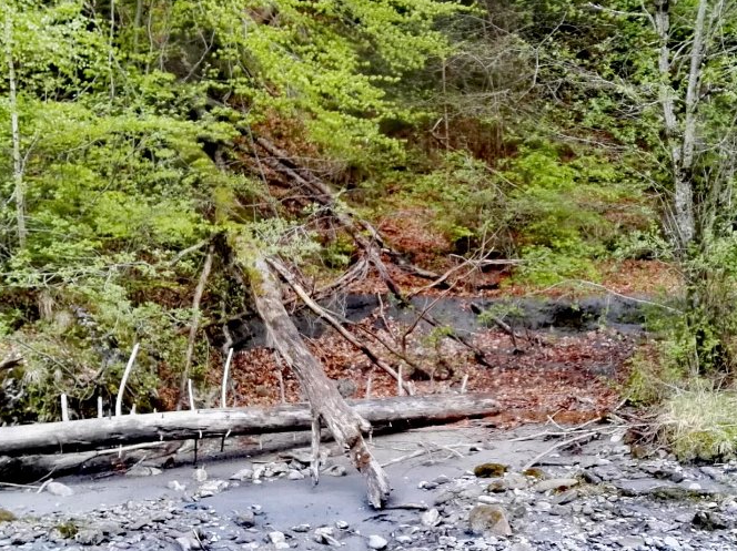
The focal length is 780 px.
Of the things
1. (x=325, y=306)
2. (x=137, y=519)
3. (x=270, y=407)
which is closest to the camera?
(x=137, y=519)

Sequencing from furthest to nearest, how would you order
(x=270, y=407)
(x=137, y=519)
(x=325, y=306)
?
(x=325, y=306) > (x=270, y=407) > (x=137, y=519)

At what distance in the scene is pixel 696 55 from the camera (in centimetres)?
734

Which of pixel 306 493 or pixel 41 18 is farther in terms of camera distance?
pixel 41 18

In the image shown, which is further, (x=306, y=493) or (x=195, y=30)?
(x=195, y=30)

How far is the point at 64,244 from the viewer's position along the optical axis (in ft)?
26.6

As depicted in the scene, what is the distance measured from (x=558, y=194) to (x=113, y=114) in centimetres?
509

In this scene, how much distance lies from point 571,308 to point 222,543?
6.28 m

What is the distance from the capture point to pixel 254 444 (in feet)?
26.0

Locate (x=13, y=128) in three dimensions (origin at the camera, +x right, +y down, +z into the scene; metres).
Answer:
(-3.40, -1.44, 7.99)

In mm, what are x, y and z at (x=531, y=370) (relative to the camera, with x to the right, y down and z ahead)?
(2106, 1232, 9880)

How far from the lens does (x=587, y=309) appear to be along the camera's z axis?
33.6 ft

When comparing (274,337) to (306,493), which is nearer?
(306,493)

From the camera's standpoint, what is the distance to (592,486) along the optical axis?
20.3 ft

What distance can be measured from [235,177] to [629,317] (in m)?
5.26

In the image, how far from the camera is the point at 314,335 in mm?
9566

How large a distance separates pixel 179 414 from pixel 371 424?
182 centimetres

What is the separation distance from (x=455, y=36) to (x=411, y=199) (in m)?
2.42

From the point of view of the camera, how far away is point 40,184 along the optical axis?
330 inches

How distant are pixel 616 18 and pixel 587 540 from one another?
18.3ft

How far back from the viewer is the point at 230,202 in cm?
988

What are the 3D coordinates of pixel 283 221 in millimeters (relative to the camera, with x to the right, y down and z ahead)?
(-995, -662, 9538)

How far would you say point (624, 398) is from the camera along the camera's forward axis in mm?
7989
